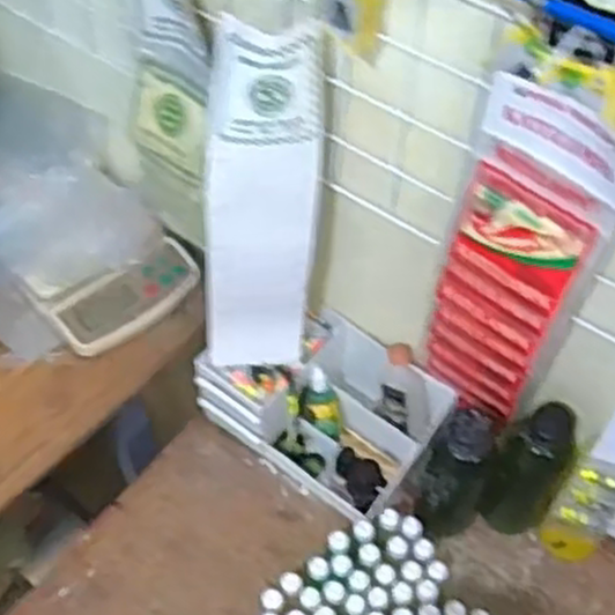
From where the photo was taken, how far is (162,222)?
966 mm

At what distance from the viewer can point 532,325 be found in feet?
2.345

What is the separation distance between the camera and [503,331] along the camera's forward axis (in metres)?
0.744

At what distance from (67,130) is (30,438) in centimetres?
33.0

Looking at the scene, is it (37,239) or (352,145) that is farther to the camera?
(37,239)

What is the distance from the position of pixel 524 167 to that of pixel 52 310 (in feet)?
1.666

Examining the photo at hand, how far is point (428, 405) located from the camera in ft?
2.982

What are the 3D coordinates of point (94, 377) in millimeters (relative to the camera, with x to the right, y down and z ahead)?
(-211, 71, 902)

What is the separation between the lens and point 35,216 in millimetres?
942

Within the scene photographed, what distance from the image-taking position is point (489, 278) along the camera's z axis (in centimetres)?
71.2

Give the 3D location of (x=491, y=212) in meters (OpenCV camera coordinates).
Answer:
(0.138, -0.070, 0.667)

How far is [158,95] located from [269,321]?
232 millimetres

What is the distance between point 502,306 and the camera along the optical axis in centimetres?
72.1

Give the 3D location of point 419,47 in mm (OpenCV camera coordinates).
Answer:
(81, -186, 653)

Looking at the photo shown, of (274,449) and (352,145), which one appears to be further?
(274,449)

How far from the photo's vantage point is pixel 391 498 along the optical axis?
2.890ft

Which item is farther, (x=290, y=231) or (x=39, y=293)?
(x=39, y=293)

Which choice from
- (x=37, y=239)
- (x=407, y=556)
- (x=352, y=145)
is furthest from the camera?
(x=37, y=239)

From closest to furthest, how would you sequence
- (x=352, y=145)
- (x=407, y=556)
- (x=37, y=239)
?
(x=352, y=145) → (x=407, y=556) → (x=37, y=239)

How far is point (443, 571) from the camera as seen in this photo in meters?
0.834

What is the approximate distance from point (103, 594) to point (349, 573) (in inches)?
9.23

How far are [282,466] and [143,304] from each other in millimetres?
221

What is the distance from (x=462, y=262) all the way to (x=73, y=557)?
484 mm
